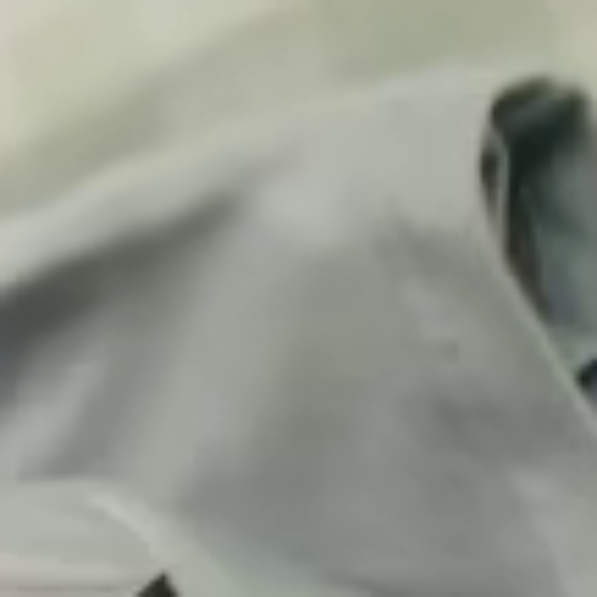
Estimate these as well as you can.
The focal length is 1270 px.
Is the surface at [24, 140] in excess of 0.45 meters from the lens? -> No.
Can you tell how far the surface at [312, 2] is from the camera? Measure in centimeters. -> 20.8 centimeters.
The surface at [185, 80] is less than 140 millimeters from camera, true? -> No.
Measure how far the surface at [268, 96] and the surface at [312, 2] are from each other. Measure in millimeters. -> 21 millimeters.
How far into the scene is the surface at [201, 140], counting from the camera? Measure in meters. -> 0.231 meters.
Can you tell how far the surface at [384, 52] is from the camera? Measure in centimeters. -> 20.4 centimeters.
